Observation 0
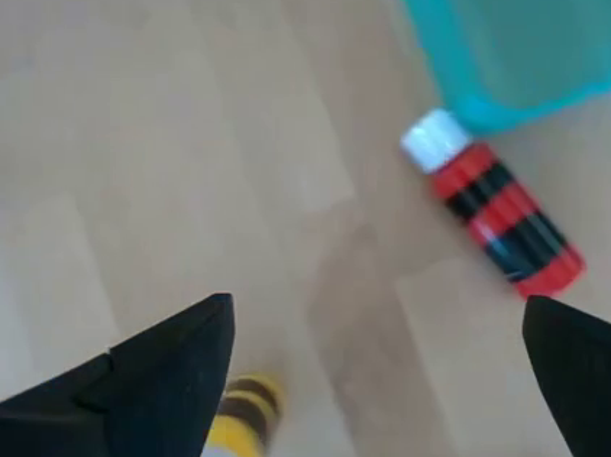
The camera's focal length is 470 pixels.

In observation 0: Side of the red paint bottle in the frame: right.
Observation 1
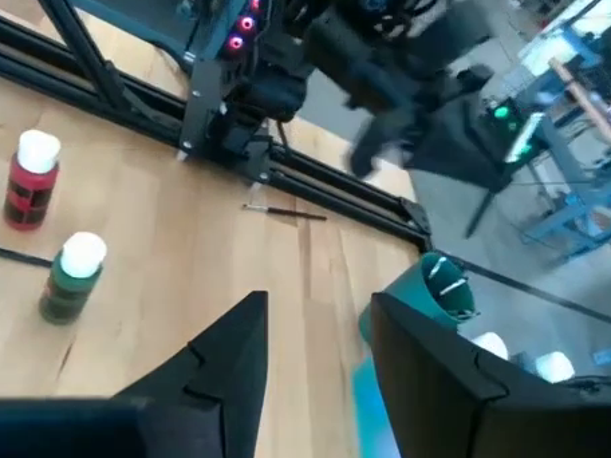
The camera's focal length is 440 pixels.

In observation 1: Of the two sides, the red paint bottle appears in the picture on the left.
